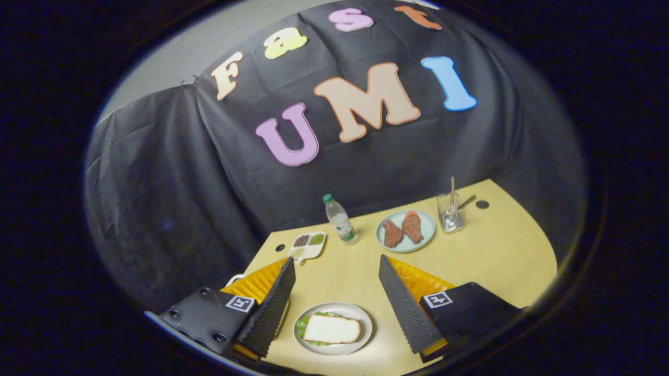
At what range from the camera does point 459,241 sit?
1.389ft

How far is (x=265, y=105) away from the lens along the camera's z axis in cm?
66.1

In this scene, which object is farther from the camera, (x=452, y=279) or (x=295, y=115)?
(x=295, y=115)

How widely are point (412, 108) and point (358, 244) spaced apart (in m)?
0.644

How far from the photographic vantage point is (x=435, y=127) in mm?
579

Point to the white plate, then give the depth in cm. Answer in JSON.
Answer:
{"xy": [366, 321], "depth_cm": 28.2}

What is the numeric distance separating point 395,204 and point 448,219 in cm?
34.1

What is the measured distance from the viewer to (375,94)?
0.558 m

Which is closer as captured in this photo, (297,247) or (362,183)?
(297,247)

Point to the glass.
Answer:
(451, 213)

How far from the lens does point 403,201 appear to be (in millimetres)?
778

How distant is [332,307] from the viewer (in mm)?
348

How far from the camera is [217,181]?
0.772 metres

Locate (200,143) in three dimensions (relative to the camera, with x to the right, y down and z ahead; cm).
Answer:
(-80.5, -34.4, 71.0)

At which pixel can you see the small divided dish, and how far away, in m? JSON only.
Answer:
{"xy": [307, 245], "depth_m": 0.661}

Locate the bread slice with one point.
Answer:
(331,329)

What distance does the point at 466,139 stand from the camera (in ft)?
1.836

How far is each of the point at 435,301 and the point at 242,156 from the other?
99.9cm

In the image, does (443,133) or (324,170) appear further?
(324,170)

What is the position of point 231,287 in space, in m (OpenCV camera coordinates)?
(-0.069, 0.068, 0.078)

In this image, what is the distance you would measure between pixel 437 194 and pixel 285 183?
756 mm
